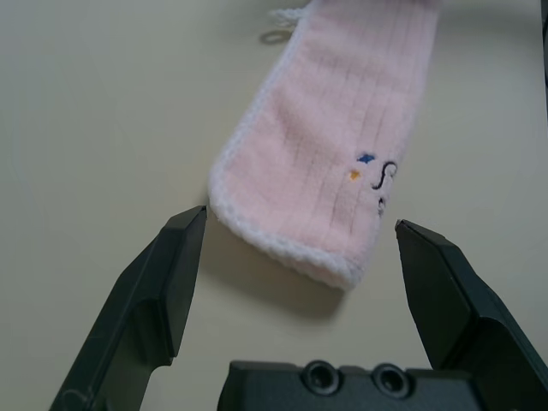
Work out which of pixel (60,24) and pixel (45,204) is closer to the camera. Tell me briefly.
I'd say pixel (45,204).

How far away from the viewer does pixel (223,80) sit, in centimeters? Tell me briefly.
The camera is 26.2cm from pixel (223,80).

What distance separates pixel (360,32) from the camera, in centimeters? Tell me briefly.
The depth is 28.4cm.

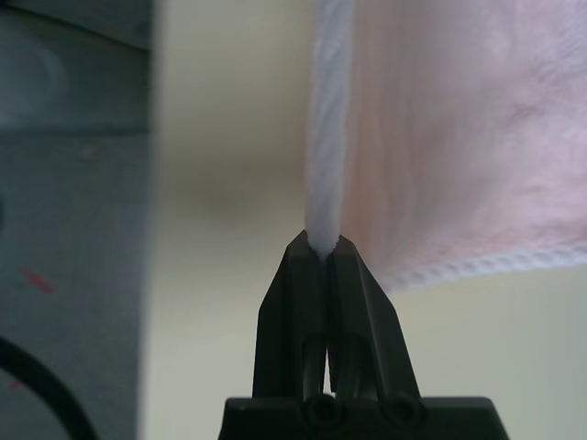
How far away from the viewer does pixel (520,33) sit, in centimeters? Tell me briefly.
The camera is 16.4cm from pixel (520,33).

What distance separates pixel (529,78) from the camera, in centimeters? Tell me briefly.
The depth is 17.1cm.

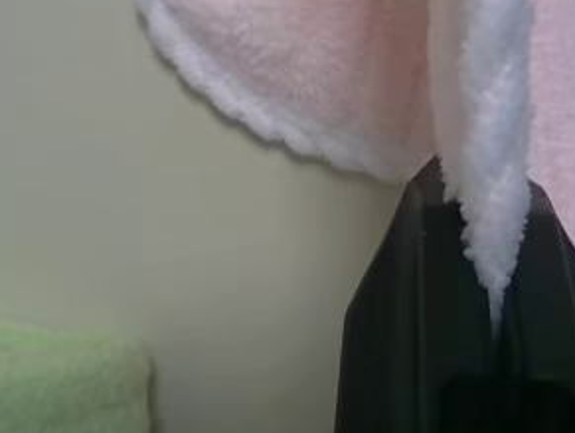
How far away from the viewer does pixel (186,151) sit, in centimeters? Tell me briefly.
The camera is 15.7cm from pixel (186,151).

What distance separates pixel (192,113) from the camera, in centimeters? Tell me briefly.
The depth is 15.4cm.

